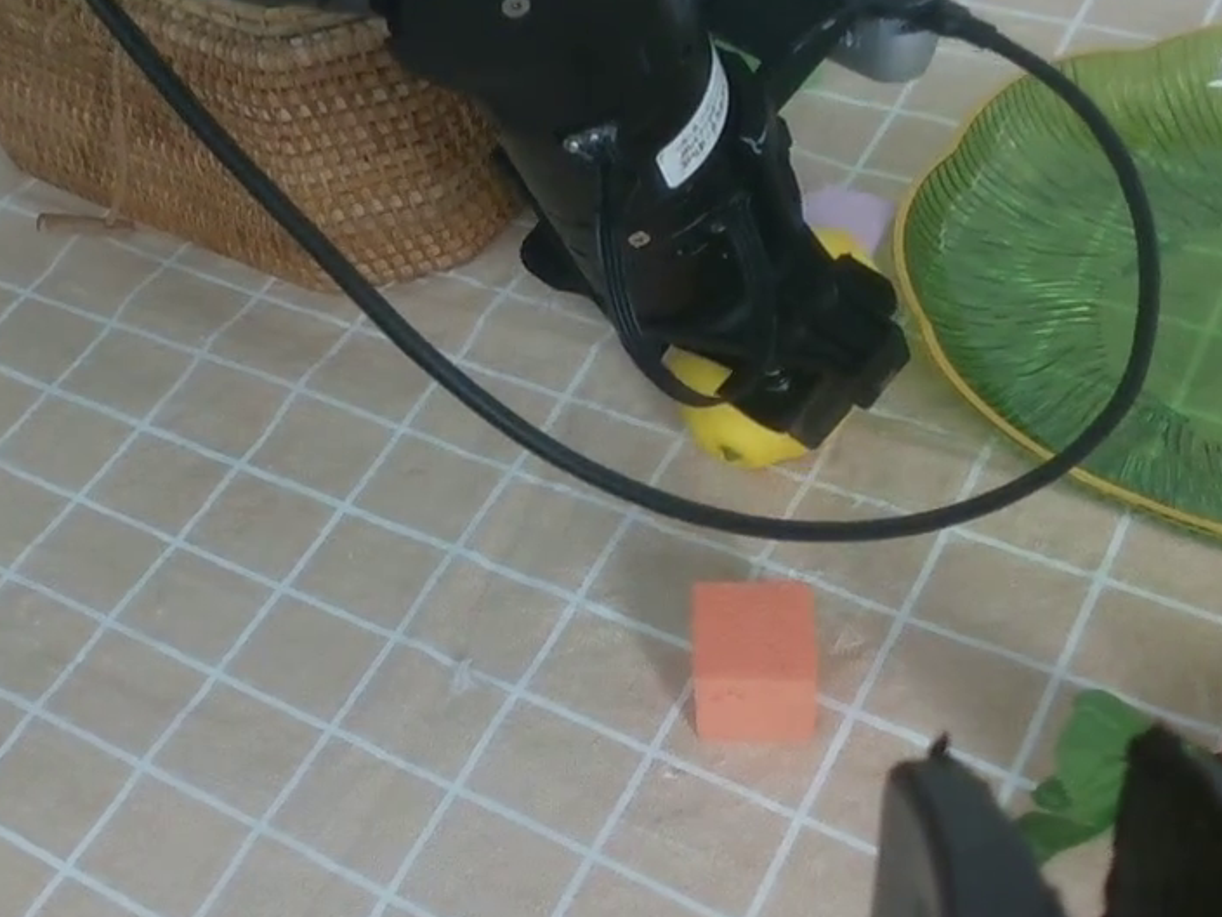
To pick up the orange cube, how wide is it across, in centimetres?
Roughly 3.6 centimetres.
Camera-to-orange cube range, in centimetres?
I'd estimate 46.0 centimetres.
